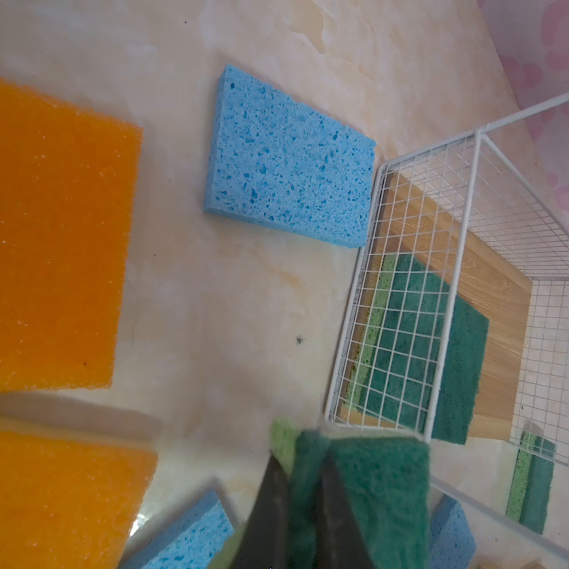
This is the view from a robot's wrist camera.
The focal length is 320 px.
1. Quick one: the blue sponge at 289,176 narrower than 0.04 metres?
No.
2. Toward the blue sponge at 289,176: does the orange sponge at 8,295 go closer to the camera or farther from the camera?
Farther.
3. Which horizontal direction should the orange sponge at 8,295 be moved so that it is in the centre of the image, not off to one side?
Right.
4. Moving the blue sponge at 289,176 toward the orange sponge at 8,295: up or down, as seen in the picture?
Down.
